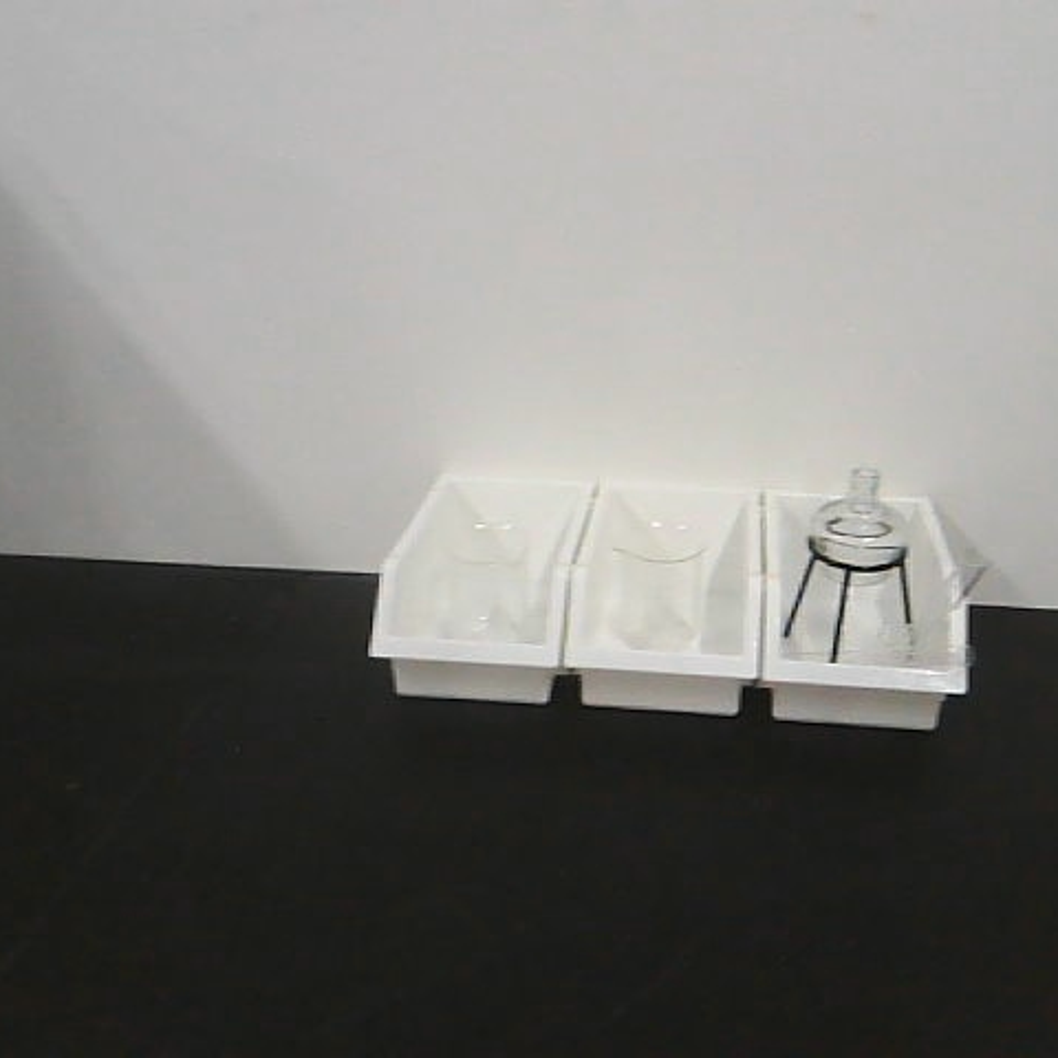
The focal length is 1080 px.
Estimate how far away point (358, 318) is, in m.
1.012
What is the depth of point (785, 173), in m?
0.919
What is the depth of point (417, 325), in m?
1.010
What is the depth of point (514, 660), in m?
0.877
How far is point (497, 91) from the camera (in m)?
0.920
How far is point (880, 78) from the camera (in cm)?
88.3
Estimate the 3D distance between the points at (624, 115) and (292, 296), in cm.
35.3
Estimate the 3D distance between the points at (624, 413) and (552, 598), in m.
0.192
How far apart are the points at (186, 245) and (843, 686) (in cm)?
71.7
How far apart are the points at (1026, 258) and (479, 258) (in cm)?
47.8
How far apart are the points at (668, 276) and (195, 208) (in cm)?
44.0
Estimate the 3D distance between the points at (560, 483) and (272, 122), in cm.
41.4
